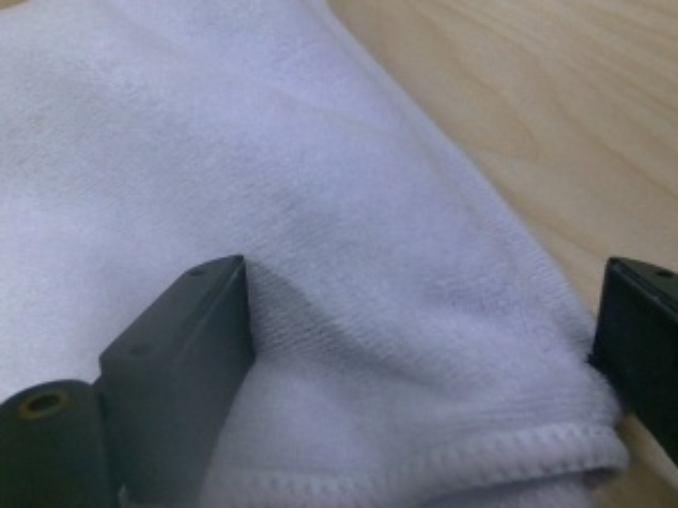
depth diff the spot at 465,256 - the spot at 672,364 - 0.023 m
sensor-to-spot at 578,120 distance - 0.131 m
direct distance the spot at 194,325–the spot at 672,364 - 0.070 m
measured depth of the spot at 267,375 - 0.100 m
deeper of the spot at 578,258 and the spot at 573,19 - the spot at 573,19
